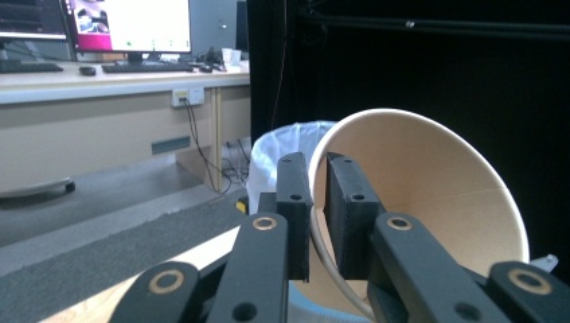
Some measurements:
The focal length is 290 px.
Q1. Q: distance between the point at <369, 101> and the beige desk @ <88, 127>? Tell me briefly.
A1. 4.1 ft or so.

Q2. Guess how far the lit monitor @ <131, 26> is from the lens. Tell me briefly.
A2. I'd say 5.1 ft.

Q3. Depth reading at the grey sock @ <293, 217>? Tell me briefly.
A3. This photo doesn't show any grey sock.

